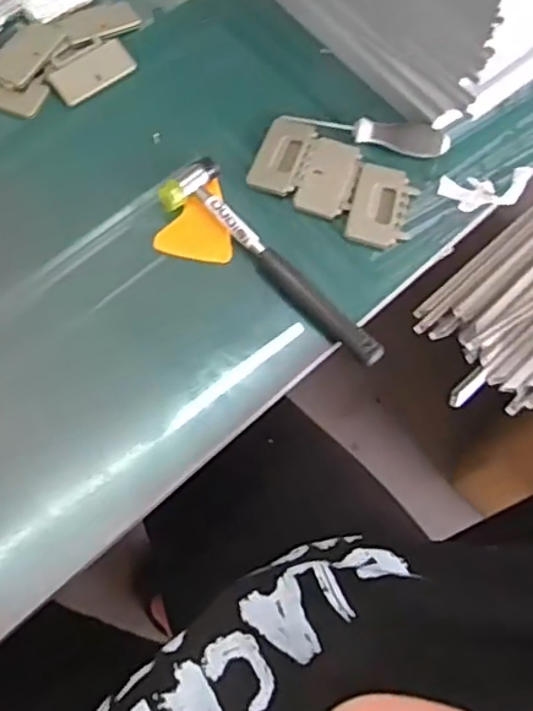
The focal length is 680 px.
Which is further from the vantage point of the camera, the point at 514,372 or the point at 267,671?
the point at 514,372

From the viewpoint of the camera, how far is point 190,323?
2.504 ft

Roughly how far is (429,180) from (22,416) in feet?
1.651

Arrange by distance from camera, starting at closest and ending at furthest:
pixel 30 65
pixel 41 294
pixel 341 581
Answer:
pixel 341 581 < pixel 30 65 < pixel 41 294

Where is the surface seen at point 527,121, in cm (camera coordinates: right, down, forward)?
(28.6, -26.5, 79.8)

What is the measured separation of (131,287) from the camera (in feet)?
2.484

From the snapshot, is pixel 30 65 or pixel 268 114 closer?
pixel 30 65

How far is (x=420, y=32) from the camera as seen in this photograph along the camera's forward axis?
0.616 metres

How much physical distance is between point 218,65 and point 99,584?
0.784 meters

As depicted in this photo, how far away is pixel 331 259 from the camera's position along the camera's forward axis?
3.176ft

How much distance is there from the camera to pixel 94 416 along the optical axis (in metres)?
0.758

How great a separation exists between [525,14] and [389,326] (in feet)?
2.429

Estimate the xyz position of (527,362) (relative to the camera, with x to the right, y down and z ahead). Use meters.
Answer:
(0.275, 0.001, 0.806)

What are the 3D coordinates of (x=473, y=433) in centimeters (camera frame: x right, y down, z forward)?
(34.6, 12.5, 128.7)

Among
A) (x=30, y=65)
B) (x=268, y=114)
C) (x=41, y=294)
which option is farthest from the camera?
(x=268, y=114)

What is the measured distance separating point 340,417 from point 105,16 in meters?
0.845

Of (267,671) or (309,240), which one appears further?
(309,240)

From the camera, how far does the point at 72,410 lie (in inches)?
29.57

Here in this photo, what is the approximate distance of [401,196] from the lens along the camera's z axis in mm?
663

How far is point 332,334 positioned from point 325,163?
6.91 inches

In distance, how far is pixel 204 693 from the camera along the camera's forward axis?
0.320 meters

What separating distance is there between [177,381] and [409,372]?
0.675 m

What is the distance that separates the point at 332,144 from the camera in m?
0.673
